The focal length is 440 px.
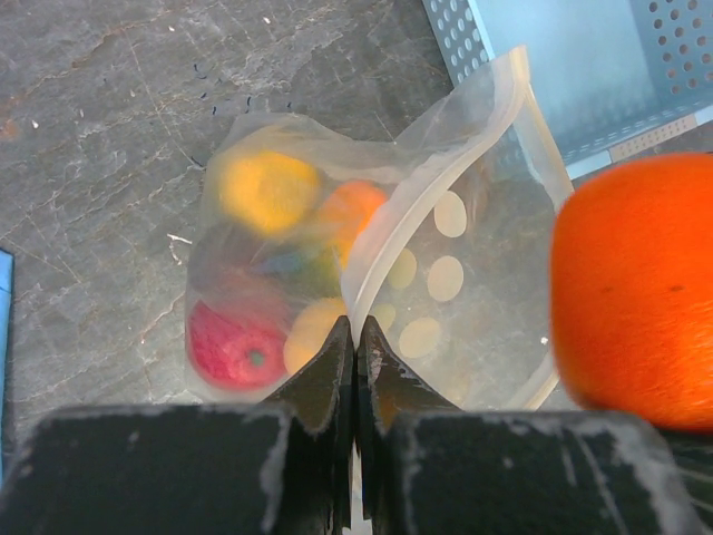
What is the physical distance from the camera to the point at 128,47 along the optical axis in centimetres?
32.4

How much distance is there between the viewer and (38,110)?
317 mm

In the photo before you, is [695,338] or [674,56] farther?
[674,56]

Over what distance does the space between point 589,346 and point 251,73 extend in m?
0.329

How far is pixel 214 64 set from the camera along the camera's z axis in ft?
1.104

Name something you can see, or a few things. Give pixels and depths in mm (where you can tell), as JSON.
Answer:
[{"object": "zipper", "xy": [414, 201]}, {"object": "zip-top bag", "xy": [468, 301]}, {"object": "basket", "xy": [579, 67], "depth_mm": 392}]

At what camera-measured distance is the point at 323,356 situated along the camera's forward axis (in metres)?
0.104

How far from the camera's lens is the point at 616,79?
399mm

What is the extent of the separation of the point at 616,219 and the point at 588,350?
31 mm

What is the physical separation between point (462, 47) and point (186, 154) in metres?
0.226

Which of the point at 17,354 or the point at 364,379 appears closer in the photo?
the point at 364,379

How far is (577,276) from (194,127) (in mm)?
318

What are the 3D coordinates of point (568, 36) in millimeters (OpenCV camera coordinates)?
(185, -208, 387)

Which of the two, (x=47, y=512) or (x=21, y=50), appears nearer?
(x=47, y=512)

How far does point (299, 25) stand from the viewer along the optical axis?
0.346m

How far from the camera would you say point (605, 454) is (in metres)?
0.031

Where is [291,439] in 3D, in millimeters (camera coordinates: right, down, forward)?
(-6, 14, 35)

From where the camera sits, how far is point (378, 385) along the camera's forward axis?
8.7cm
